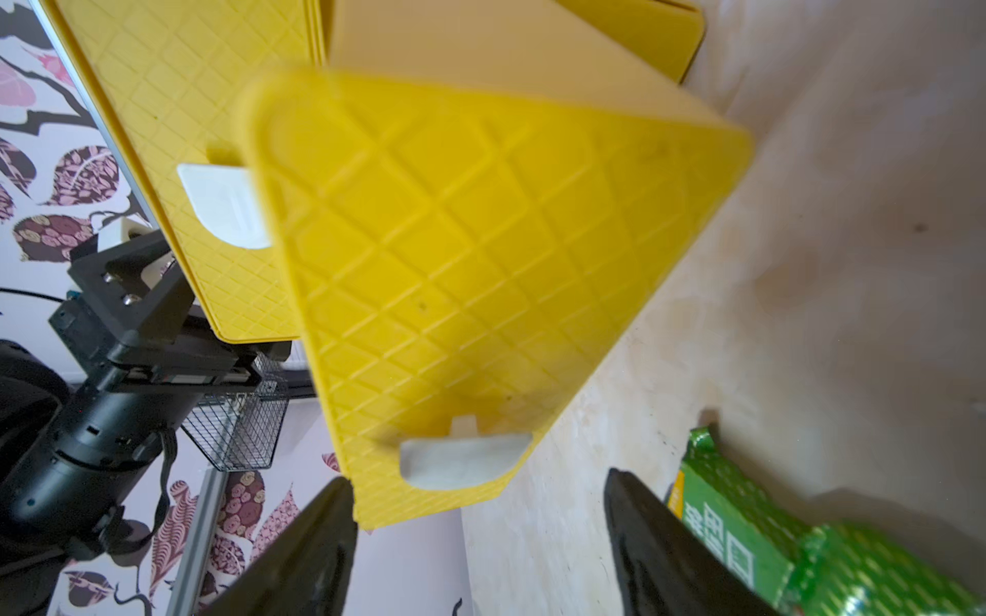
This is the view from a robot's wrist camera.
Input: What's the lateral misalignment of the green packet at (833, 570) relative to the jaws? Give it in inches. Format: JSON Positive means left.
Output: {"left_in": -3.7}
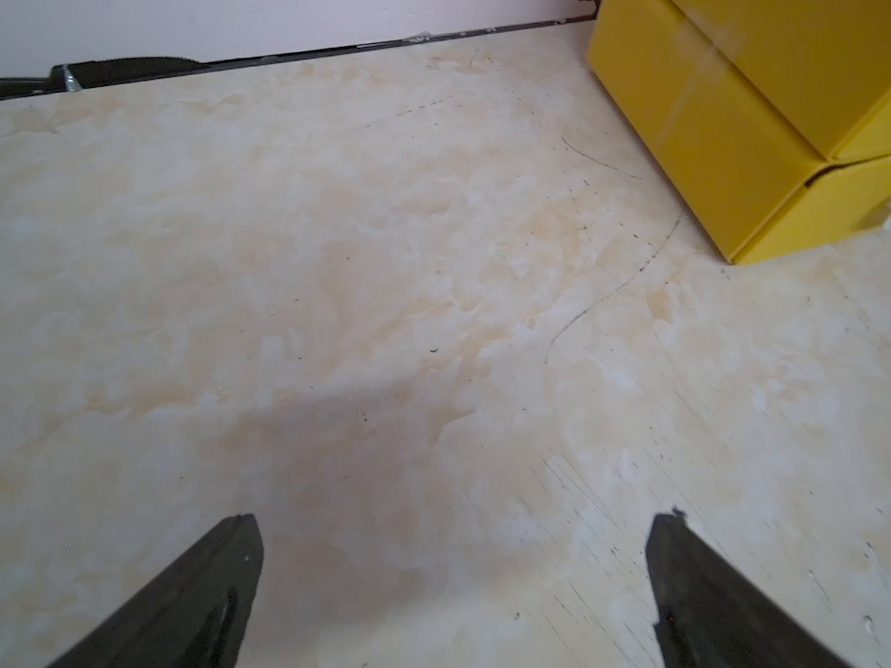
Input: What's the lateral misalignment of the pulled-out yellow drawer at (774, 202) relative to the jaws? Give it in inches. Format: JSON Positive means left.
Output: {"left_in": -6.6}
